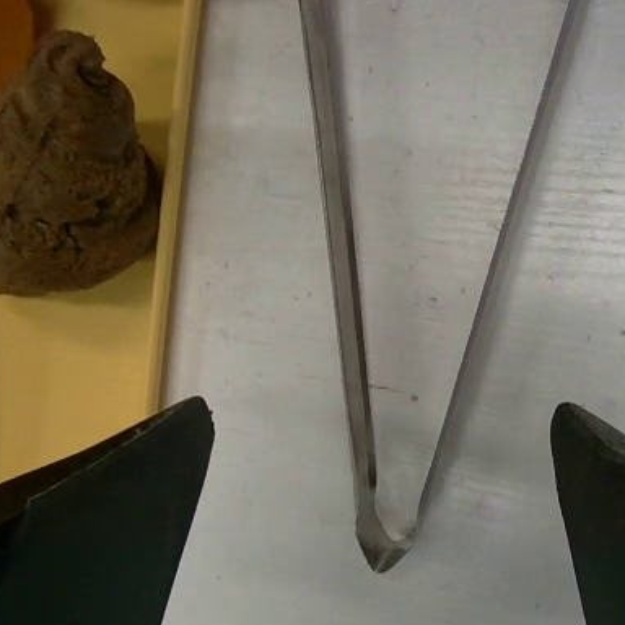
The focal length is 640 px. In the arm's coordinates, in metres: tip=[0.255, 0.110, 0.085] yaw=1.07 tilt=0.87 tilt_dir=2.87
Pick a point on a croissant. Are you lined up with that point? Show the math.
Croissant: at (56, 165)
Spot straight below the gripper: (443, 384)
Gap right in the picture ≈ -0.097 m
Gap up in the picture ≈ 0.064 m
Picture right, in the arm's axes = (cos(yaw), sin(yaw)) = (cos(1.07), sin(1.07)) = (0.480, 0.877)
Picture up, in the arm's axes = (-sin(yaw), cos(yaw)) = (-0.877, 0.480)
Move = gap right × picture right + gap up × picture up = -0.097 × (0.480, 0.877) + 0.064 × (-0.877, 0.480) = (-0.103, -0.054) m
Goal = tip + move = (0.255, 0.110) + (-0.103, -0.054) = (0.152, 0.056) m
Distance to move = √((-0.103)² + (-0.054)²) = 0.116 m
Lined up (within 0.02 m)? 0.116 ≥ 0.02, so no
